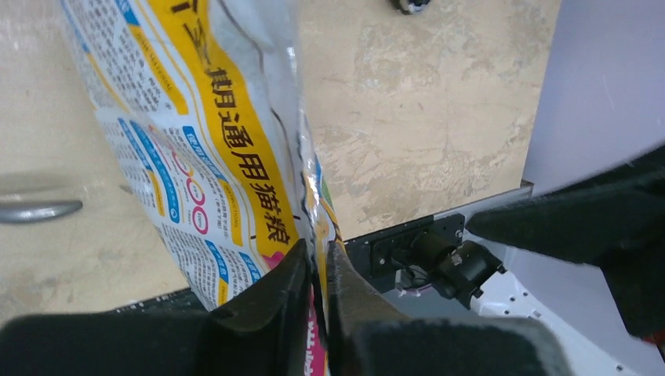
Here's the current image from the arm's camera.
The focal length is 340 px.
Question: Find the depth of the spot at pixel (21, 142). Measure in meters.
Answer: Roughly 0.293 m.

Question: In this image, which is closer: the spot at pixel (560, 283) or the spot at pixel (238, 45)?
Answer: The spot at pixel (238, 45).

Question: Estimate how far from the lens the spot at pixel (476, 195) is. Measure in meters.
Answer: Roughly 0.628 m.

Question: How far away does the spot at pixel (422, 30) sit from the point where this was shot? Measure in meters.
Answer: Roughly 0.445 m.

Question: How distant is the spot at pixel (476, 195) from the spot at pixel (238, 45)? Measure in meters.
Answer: Roughly 0.597 m.

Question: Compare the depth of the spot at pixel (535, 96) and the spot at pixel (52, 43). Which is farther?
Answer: The spot at pixel (535, 96).

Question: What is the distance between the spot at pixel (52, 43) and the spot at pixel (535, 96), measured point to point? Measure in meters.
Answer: Roughly 0.684 m.

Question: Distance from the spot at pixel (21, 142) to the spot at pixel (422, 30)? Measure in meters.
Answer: Roughly 0.452 m.

